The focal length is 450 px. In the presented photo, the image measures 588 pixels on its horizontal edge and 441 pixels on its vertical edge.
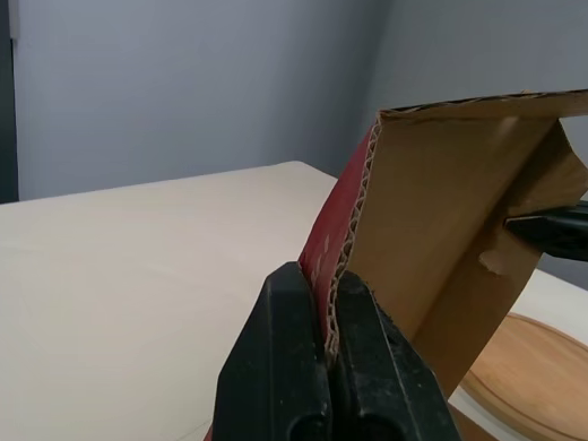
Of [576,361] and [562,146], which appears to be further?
[576,361]

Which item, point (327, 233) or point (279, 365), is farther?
point (327, 233)

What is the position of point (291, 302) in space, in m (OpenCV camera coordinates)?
(0.000, 0.013, 0.073)

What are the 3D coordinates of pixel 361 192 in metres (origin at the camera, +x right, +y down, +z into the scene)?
(0.012, -0.005, 0.084)

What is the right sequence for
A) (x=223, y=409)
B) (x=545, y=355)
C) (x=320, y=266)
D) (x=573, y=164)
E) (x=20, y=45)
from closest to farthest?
(x=223, y=409), (x=320, y=266), (x=573, y=164), (x=545, y=355), (x=20, y=45)

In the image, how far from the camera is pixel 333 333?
0.068 metres

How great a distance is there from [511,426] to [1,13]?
812 millimetres

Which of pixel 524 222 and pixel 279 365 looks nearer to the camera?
pixel 279 365

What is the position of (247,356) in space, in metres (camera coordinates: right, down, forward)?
(-0.007, 0.020, 0.064)

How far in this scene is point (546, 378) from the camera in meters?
0.451

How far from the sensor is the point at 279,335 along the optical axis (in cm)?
6.6

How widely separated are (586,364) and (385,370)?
541mm

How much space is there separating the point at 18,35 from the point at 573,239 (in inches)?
30.48

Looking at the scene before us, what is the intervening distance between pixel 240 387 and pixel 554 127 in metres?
0.222

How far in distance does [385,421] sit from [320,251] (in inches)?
1.43

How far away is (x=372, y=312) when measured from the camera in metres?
0.072

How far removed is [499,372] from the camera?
440mm

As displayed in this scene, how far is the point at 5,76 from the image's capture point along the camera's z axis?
2.205ft

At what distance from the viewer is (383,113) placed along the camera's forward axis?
0.387 feet

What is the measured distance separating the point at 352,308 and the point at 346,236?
1.3 centimetres

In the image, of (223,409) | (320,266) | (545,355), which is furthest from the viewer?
(545,355)

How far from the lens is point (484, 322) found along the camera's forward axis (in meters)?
0.263

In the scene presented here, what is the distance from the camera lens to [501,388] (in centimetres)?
41.7
